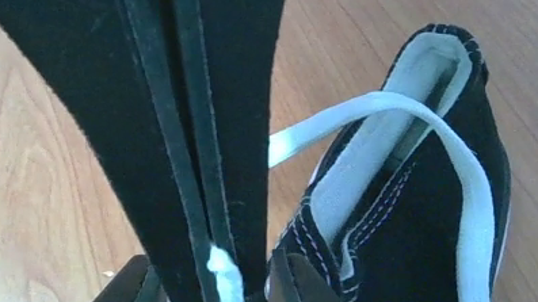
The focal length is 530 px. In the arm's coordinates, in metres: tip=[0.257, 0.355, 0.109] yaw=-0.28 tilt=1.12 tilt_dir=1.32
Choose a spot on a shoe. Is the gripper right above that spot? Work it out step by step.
Shoe: pixel (401, 218)
Where the gripper would land: (216, 284)
Offset right in the image ≈ 0.052 m
Offset up in the image ≈ 0.038 m
Image right, in the arm's axes = (cos(yaw), sin(yaw)) = (cos(-0.28), sin(-0.28)) = (0.961, -0.276)
Image up, in the arm's axes = (-sin(yaw), cos(yaw)) = (0.276, 0.961)
Move = offset right * image right + offset up * image up = 0.052 * (0.961, -0.276) + 0.038 * (0.276, 0.961) = (0.060, 0.022) m
New position = tip + move = (0.257, 0.355) + (0.060, 0.022) = (0.317, 0.377) m
Distance to move = sqrt(0.060^2 + 0.022^2) = 0.064 m
Lined up (within 0.02 m)? 0.064 >= 0.02, so no
